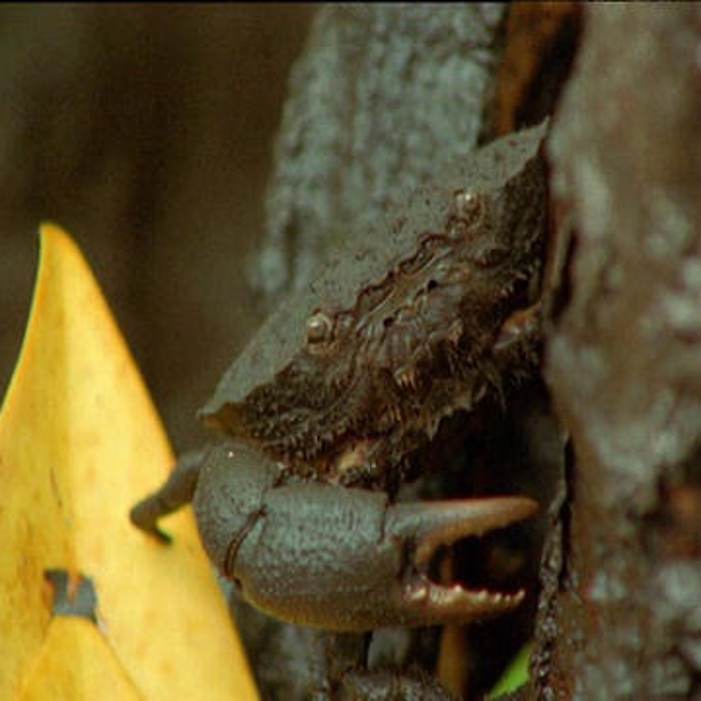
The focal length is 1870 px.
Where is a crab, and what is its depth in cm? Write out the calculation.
Pixel: (372, 409)
Endpoints: (263, 608), (544, 125)
Span in pixels = √((544 - 263)² + (608 - 125)²) = 559 px
Real span ≈ 4.7 cm
Depth = focal length · real span / span in pixels = 1870 · 4.7 / 559 = 15.7 cm
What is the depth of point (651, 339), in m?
0.12
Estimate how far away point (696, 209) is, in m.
0.12
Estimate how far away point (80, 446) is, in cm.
16.5
